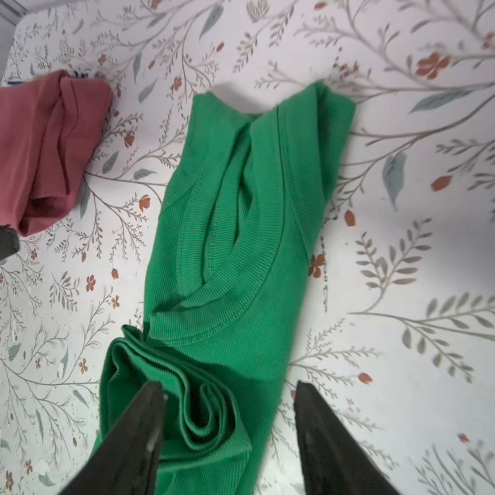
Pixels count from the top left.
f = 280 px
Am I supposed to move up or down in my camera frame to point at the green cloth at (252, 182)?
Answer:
up
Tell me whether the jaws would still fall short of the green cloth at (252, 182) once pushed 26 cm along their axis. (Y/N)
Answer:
N
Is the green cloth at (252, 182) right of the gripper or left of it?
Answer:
right
